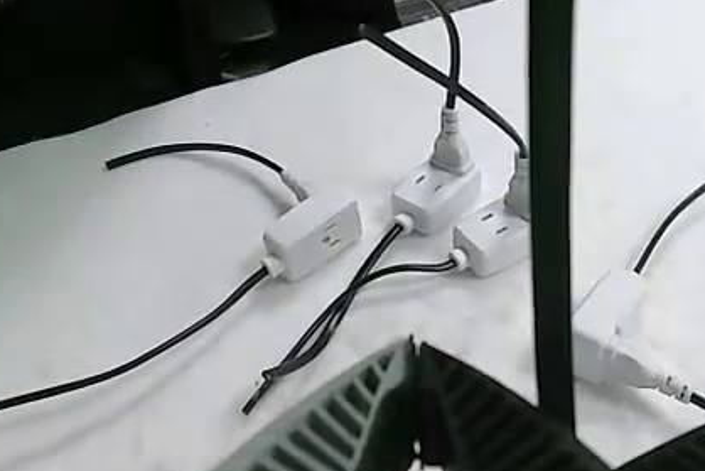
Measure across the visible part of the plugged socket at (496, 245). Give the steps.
Real size ≈ 3.0 cm
Opposite edges: (479, 210), (507, 266)
Size in the image = √((507 - 479)² + (266 - 210)²) = 63 px
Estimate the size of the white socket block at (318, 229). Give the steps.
Real size ≈ 5.0 cm
Opposite edges: (265, 265), (356, 204)
Size in the image = √((356 - 265)² + (265 - 204)²) = 110 px
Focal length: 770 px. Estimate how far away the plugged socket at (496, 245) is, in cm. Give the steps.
Distance from the camera = focal length × real size / size in the image = 770 × 3.0 / 63 = 36.7 cm
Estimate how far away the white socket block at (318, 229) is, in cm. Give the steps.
Distance from the camera = focal length × real size / size in the image = 770 × 5.0 / 110 = 35.0 cm
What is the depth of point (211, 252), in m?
0.359
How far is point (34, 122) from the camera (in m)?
0.471
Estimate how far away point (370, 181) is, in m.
0.396
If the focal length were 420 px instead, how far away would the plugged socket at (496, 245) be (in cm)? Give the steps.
Distance from the camera = focal length × real size / size in the image = 420 × 3.0 / 63 = 20.0 cm
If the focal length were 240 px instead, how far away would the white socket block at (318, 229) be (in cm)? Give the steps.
Distance from the camera = focal length × real size / size in the image = 240 × 5.0 / 110 = 10.9 cm
